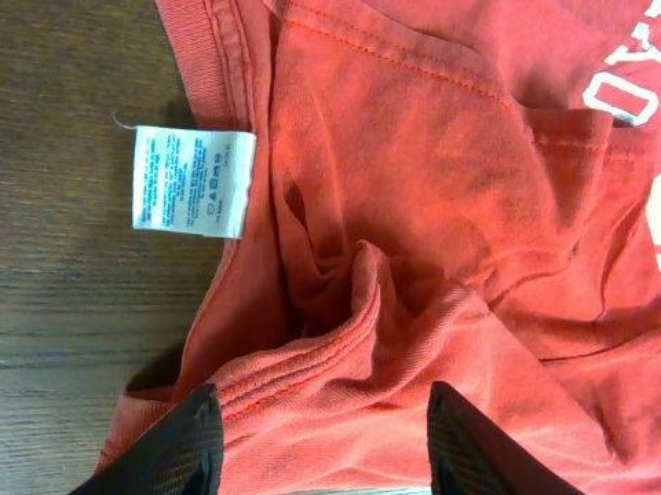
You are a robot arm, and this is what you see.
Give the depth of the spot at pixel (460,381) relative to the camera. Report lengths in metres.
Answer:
roughly 0.169 metres
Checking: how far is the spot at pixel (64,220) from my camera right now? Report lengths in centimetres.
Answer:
roughly 14.7 centimetres
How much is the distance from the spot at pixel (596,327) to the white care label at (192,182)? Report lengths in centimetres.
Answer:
roughly 19.4 centimetres
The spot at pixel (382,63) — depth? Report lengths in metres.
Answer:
roughly 0.167 metres
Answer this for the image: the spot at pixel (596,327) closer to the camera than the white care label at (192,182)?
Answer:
no
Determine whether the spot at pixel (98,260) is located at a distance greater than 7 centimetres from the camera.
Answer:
yes
